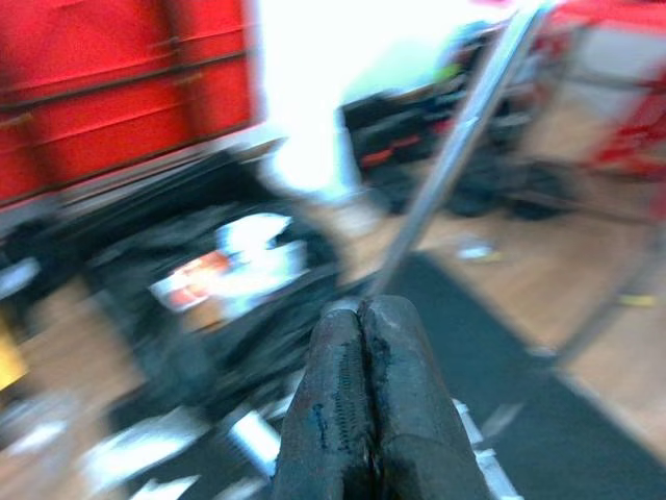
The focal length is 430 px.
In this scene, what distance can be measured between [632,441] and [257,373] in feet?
2.737

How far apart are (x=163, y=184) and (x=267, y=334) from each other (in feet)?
1.345

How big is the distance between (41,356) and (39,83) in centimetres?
58.8

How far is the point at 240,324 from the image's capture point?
0.820 meters

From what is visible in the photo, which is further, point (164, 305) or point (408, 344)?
point (164, 305)

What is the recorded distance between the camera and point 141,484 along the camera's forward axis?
75.8 cm

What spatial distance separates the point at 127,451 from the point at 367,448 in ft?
2.954

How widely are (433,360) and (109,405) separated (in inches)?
38.06

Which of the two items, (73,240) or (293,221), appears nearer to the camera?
(73,240)

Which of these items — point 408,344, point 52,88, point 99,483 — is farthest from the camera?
point 52,88

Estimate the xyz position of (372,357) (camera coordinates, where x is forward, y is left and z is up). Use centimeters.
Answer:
(7.6, -0.6, -1.9)

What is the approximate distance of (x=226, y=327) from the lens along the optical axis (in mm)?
853

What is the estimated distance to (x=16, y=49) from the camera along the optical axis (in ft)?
2.710

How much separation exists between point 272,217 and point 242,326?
0.272 meters

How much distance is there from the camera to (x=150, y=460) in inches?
30.73

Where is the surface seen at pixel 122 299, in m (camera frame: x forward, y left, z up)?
(0.783, 0.410, -0.093)

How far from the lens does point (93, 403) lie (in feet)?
2.806

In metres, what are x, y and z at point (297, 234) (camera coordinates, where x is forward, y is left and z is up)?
(0.971, 0.100, 0.035)

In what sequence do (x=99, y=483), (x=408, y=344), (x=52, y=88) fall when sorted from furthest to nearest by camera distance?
(x=52, y=88) → (x=99, y=483) → (x=408, y=344)

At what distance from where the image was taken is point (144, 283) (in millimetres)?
858

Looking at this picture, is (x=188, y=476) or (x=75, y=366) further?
(x=75, y=366)

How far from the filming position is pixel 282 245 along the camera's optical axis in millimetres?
951

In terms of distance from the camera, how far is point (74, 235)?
0.828m
